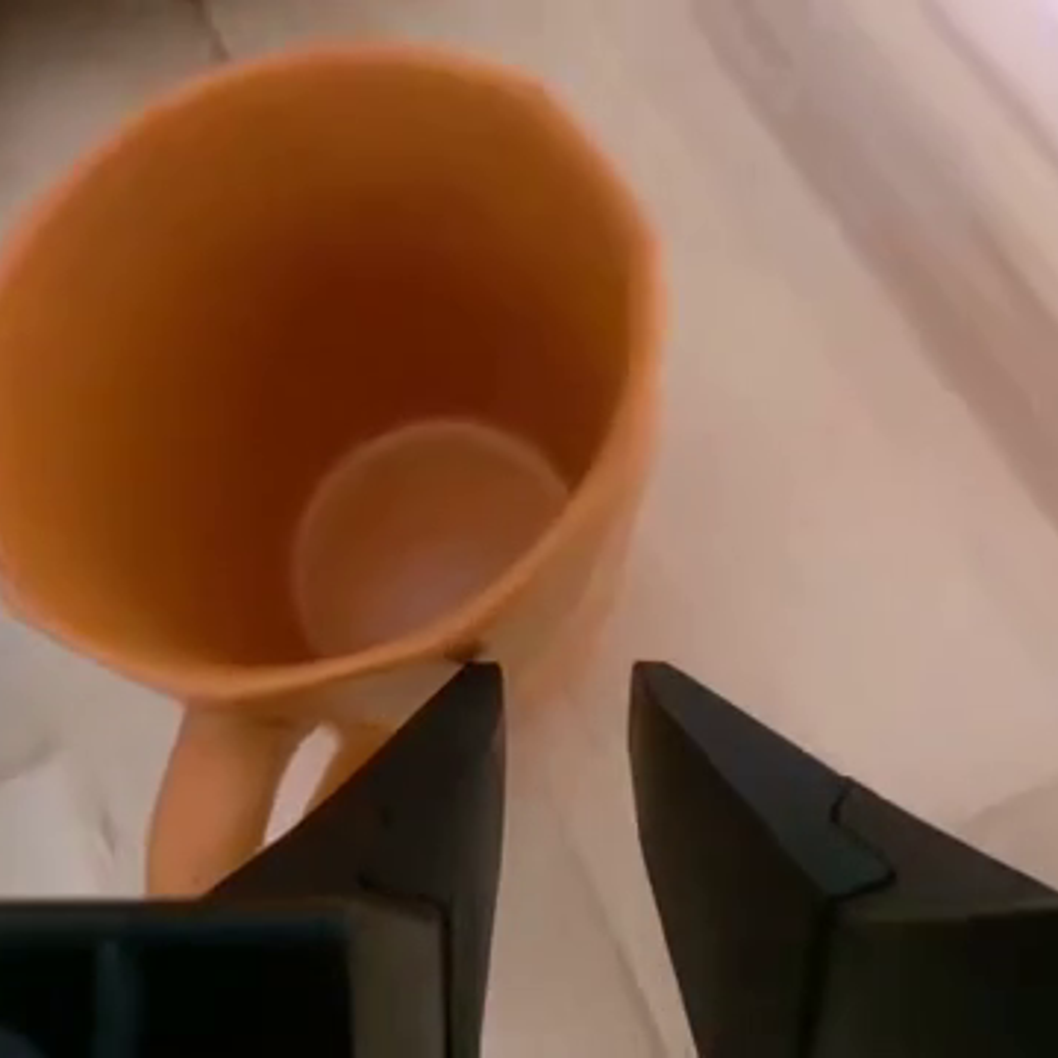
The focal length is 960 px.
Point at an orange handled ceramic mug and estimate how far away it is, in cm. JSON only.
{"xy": [304, 383], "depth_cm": 17.4}
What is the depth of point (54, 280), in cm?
12.6
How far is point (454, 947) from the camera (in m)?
0.068
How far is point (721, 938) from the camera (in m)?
0.079
